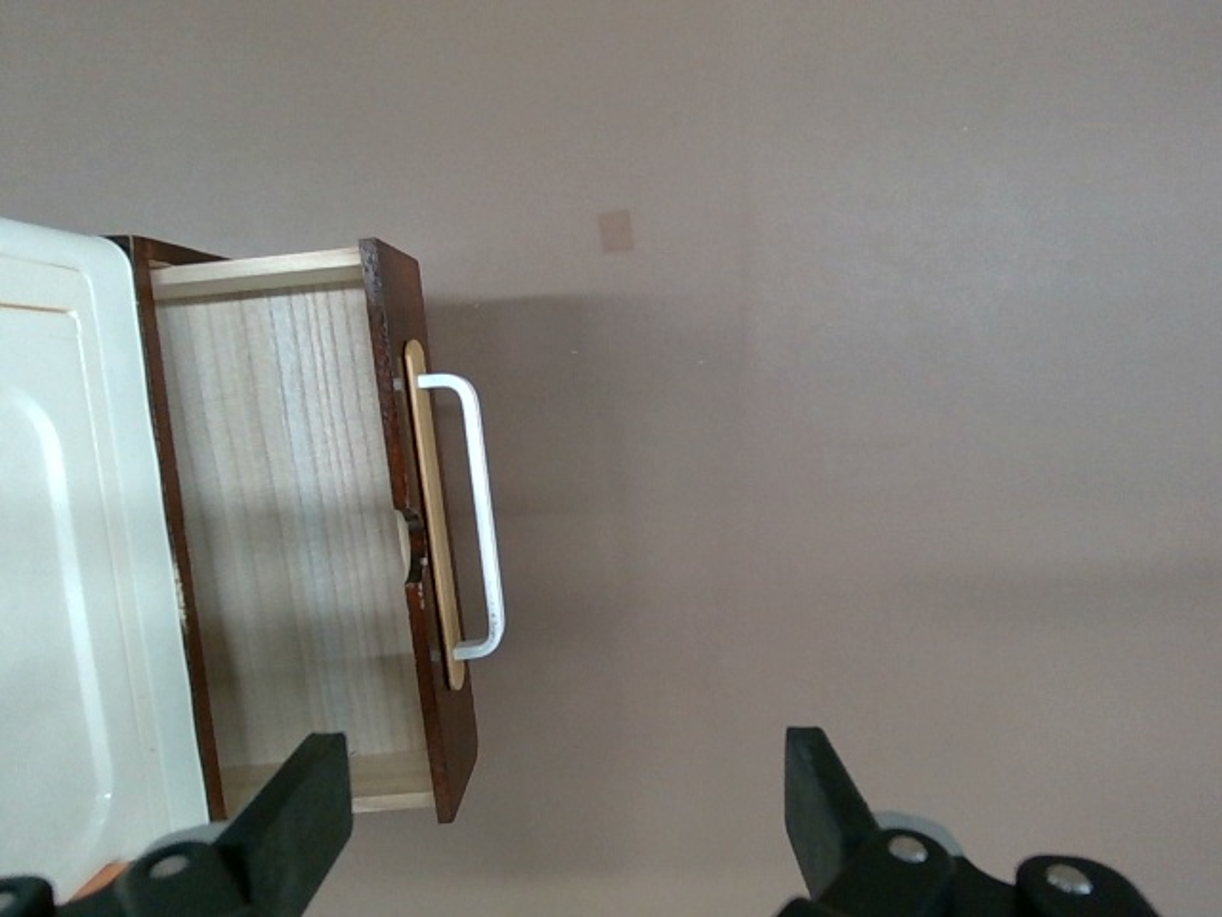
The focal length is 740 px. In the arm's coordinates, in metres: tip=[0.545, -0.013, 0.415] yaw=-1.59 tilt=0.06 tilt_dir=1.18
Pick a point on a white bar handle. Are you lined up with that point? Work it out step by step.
White bar handle: at (430, 381)
Spot straight below the gripper: (626, 459)
Gap right in the picture: about -0.104 m
Gap up in the picture: about 0.065 m
Picture right, in the arm's axes = (cos(yaw), sin(yaw)) = (cos(-1.59), sin(-1.59)) = (-0.019, -1.000)
Picture up, in the arm's axes = (-sin(yaw), cos(yaw)) = (1.000, -0.019)
Move = gap right * picture right + gap up * picture up = -0.104 * (-0.019, -1.000) + 0.065 * (1.000, -0.019) = (0.067, 0.103) m
Goal = tip + move = (0.545, -0.013) + (0.067, 0.103) = (0.612, 0.090) m
Distance to move = sqrt(0.067^2 + 0.103^2) = 0.123 m
Lined up (within 0.02 m)? 0.123 >= 0.02, so no
